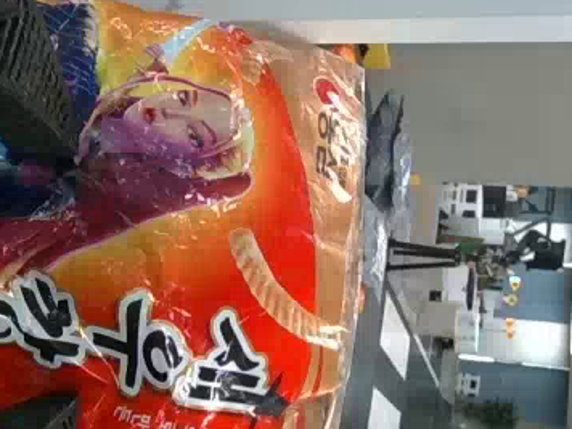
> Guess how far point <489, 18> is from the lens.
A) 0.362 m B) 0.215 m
B)
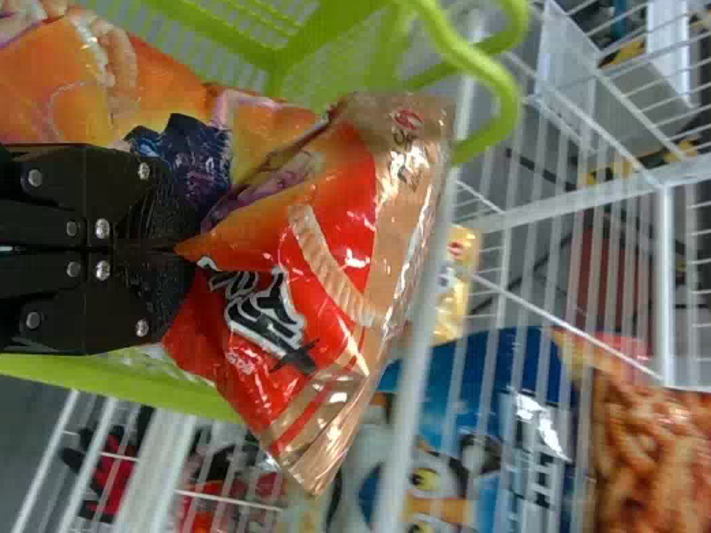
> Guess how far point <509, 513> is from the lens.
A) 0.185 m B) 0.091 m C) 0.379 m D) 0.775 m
C)
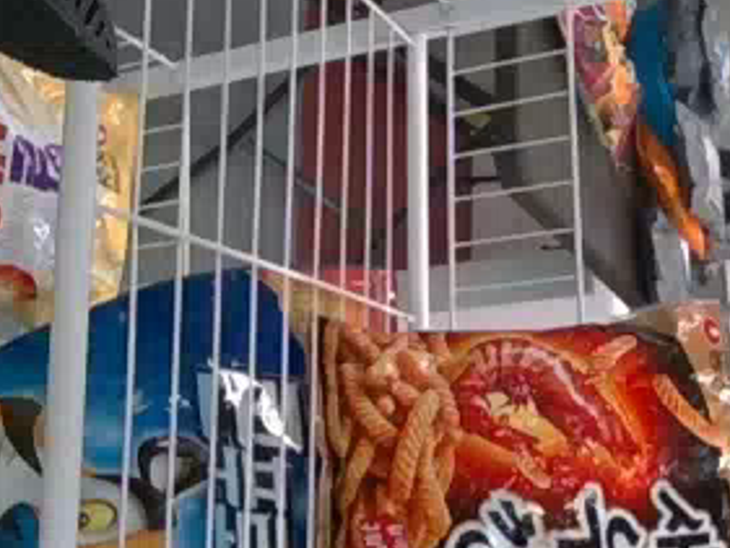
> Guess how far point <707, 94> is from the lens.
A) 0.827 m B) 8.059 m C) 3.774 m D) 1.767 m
D)
